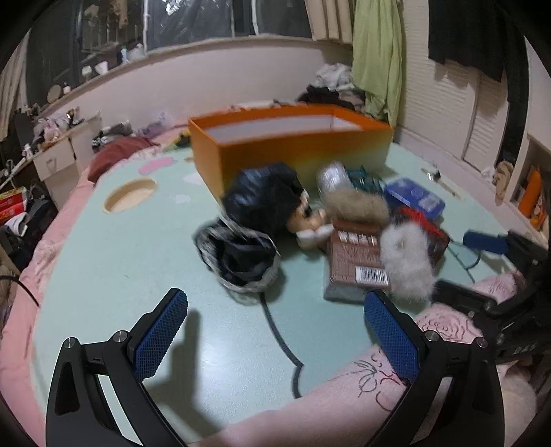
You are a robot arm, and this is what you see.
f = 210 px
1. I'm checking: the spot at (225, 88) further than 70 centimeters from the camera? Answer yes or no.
Yes.
